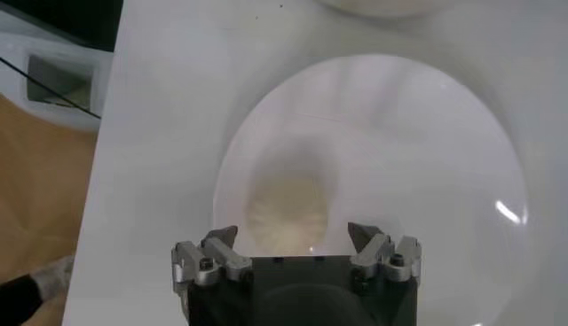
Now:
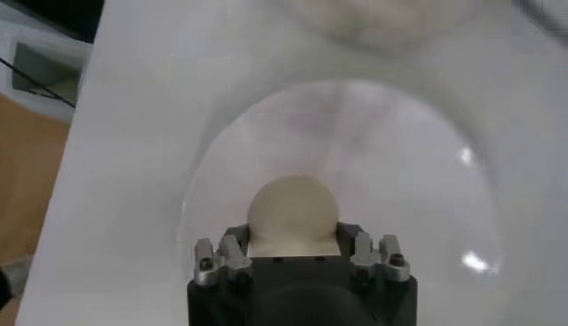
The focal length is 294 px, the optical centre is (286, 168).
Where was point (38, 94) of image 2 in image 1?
[53, 104]
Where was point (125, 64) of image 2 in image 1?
[145, 59]
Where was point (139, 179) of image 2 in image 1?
[167, 169]
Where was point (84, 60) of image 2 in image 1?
[95, 67]
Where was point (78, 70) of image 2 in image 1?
[88, 78]
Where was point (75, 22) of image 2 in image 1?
[83, 30]
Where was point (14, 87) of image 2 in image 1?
[29, 98]
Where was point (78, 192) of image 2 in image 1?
[110, 186]
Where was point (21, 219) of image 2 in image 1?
[46, 227]
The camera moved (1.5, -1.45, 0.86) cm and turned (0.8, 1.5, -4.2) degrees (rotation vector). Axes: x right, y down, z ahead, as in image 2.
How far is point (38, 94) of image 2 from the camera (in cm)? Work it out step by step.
In image 1: (53, 104)
Lens distortion: small
With the camera's turn undone = (53, 104) rotated by (-0.8, -1.5, 4.2) degrees = (46, 90)
Shift in x = 46 - 38 = 8 px, too small to triangulate
Depth by eye ≈ 77.9 cm
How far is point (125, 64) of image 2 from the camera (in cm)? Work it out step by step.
In image 1: (145, 59)
Lens distortion: small
With the camera's turn undone = (145, 59) rotated by (-0.8, -1.5, 4.2) degrees = (145, 52)
Shift in x = 145 - 125 = 20 px
Pixels from centre = 145 - 286 = -141 px
Depth = (focal length · move right - pixels from centre · move ahead) / shift = (294 · 1.5 - (-141) · 0.86) / 20 = (441 - (-121.26)) / 20 = 562.26 / 20 = 28.1 cm
